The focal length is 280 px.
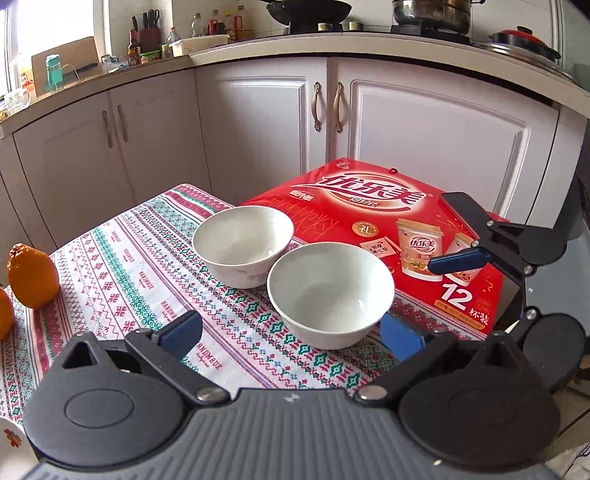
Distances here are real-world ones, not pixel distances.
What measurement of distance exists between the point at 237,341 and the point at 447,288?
0.845 feet

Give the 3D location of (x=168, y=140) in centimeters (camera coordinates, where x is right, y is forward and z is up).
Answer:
(-49.9, 96.7, 43.2)

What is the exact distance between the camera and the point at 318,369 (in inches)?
8.64

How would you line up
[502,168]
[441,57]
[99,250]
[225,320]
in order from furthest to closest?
[502,168] → [441,57] → [99,250] → [225,320]

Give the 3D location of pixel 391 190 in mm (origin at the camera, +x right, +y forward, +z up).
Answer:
(190, 496, 111)

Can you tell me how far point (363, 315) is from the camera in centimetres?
25.1

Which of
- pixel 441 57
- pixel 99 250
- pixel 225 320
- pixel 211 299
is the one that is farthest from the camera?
pixel 441 57

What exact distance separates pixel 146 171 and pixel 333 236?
35.30 inches

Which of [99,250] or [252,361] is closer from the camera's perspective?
[252,361]

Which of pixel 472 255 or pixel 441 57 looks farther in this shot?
pixel 441 57

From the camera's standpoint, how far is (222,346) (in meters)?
0.239

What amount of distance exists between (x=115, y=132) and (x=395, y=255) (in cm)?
97.9

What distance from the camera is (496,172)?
1.598ft

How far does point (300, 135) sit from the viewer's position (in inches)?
30.61

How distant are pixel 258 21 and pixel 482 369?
160.6cm

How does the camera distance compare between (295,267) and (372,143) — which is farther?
(372,143)

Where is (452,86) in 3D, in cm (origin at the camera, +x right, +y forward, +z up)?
(35.2, 44.9, 35.4)

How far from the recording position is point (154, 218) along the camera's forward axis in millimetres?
421

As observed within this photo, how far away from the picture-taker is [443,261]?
8.14 inches

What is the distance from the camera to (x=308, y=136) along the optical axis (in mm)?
763

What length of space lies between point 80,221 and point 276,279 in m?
0.951

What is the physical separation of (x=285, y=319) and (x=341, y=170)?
0.434 m

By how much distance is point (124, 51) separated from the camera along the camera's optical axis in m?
0.926
